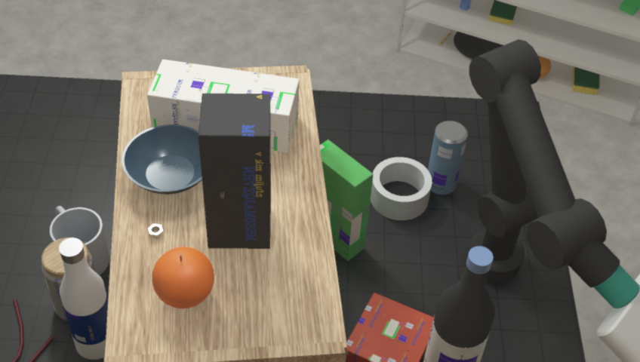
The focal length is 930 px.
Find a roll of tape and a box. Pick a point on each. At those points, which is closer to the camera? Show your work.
Roll of tape: pixel (398, 203), depth ≈ 152.5 cm
Box: pixel (389, 333), depth ≈ 137.2 cm
Depths: 137.2 < 152.5
Closer: box
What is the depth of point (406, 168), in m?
1.588
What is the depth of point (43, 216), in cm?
153.3
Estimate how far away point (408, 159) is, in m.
1.584
